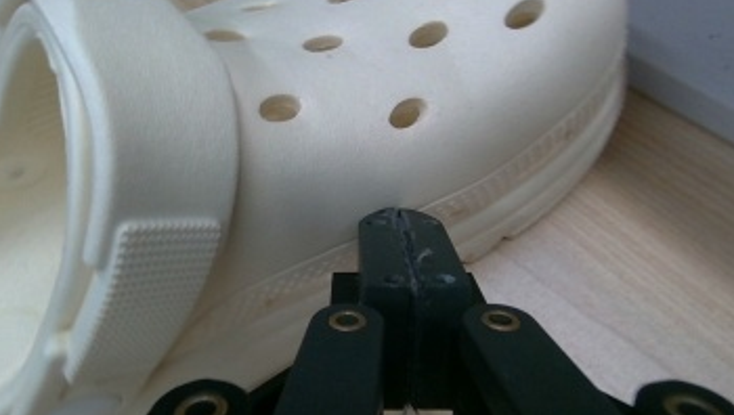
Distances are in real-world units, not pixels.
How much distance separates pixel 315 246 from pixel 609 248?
99 millimetres

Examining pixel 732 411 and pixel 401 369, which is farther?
pixel 401 369

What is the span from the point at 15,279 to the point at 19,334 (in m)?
0.02

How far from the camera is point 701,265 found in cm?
13.3

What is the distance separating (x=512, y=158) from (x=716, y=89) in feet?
0.31

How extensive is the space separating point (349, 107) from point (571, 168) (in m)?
0.07

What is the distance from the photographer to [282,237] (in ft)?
0.32

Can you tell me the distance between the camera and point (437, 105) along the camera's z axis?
9.9 cm

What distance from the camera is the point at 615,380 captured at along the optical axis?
4.91 inches

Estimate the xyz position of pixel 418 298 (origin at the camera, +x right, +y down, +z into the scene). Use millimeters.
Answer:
(8, 15, 75)

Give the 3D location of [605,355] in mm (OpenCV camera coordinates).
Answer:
(67, 42, 128)

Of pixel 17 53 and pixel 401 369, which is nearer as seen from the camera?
pixel 401 369

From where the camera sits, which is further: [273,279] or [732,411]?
[273,279]

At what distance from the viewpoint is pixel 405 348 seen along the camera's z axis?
3.05 inches

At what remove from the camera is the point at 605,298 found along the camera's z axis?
134 millimetres

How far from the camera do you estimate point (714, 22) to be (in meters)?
0.16

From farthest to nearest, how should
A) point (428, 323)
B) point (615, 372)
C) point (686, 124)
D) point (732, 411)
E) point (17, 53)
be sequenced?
point (686, 124)
point (615, 372)
point (17, 53)
point (428, 323)
point (732, 411)

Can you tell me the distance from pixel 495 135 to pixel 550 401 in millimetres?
74

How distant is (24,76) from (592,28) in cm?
13.9

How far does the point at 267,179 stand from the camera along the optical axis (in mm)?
93

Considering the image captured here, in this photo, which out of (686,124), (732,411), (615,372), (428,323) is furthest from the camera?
(686,124)

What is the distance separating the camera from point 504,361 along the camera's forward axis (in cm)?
6.2

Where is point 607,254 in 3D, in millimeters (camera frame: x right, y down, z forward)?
(73, 14, 139)
